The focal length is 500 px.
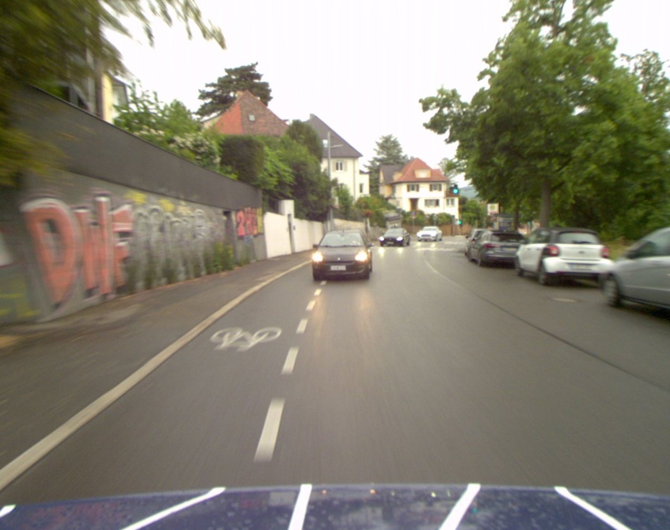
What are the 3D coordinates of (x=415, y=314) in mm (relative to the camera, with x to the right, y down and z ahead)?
(1424, 877, 9268)

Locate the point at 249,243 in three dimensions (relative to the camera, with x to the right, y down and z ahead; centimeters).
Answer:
(-352, -89, 1967)

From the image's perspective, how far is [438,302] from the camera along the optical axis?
10.5 m

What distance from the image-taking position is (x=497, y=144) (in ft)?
71.1

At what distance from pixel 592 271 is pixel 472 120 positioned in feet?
42.0

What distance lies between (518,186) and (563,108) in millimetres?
5897

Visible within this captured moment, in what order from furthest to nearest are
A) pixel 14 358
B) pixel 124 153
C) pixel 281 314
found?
pixel 124 153 > pixel 281 314 > pixel 14 358

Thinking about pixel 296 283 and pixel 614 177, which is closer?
pixel 296 283

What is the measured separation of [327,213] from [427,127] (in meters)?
14.5

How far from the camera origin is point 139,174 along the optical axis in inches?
444

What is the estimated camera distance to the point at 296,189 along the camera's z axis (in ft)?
97.3

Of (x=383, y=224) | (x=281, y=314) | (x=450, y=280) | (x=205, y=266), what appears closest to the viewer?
(x=281, y=314)

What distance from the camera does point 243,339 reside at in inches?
301

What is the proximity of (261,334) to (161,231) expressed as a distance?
5.02m

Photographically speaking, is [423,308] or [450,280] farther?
[450,280]

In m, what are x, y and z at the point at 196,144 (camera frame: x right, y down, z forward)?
(-5.55, -4.77, 19.06)

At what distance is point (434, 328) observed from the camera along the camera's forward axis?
26.3 feet

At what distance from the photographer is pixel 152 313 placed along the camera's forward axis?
9128 mm

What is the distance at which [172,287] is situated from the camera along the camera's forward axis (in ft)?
41.3

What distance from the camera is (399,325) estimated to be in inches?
324

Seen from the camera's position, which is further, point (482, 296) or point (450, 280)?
point (450, 280)

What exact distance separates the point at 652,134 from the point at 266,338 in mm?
18227

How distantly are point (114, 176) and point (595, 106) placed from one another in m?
17.4
